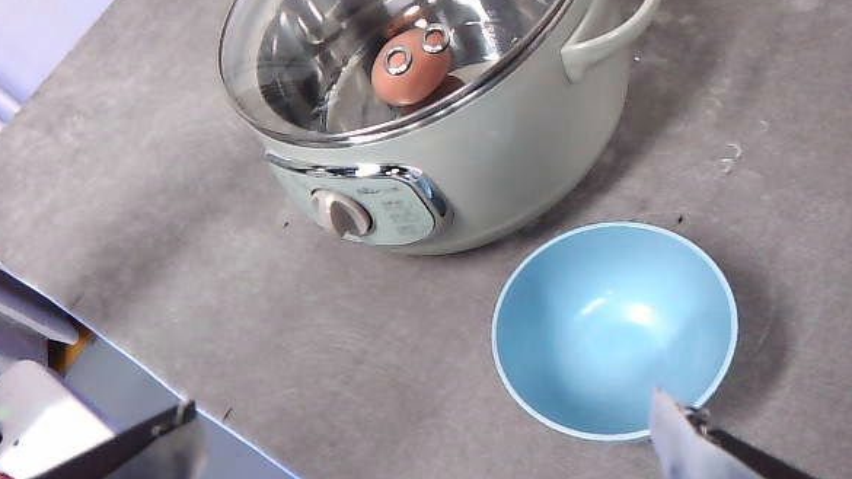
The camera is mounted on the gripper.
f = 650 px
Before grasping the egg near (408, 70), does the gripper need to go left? yes
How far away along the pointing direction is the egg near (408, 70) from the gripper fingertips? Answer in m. approx. 0.342 metres
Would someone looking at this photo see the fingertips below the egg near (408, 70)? yes
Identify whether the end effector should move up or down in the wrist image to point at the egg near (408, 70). up
